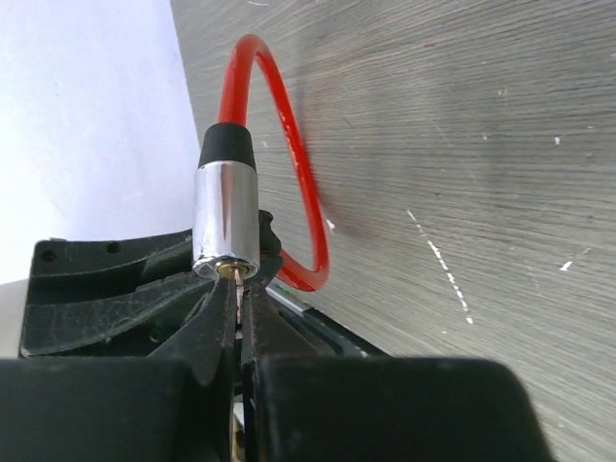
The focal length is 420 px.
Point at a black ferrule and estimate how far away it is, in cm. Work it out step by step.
Pixel: (227, 140)
Edge pixels: (202, 144), (252, 146)
Apparent size = √((252 - 202)² + (146 - 144)²) = 50 px
Real size ≈ 2.0 cm
Depth = focal length · real size / apparent size = 420 · 2.0 / 50 = 16.8 cm
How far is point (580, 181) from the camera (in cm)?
17.7
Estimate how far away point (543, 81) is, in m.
0.179
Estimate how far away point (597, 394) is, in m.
0.196
